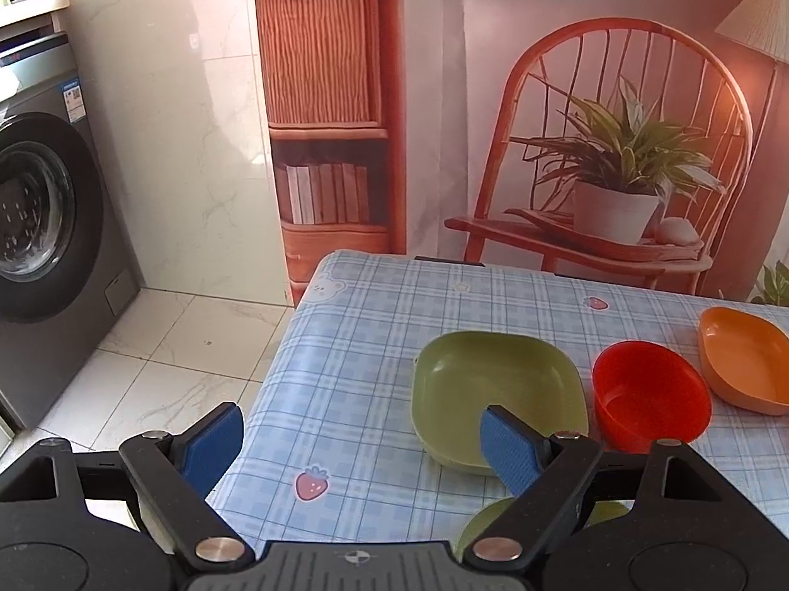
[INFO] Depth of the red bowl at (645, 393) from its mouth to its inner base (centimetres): 4.4
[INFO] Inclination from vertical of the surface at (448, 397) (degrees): 71
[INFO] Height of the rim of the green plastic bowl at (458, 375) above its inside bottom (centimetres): 2.8
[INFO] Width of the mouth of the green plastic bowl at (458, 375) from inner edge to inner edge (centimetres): 14.5
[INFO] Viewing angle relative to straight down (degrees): 53
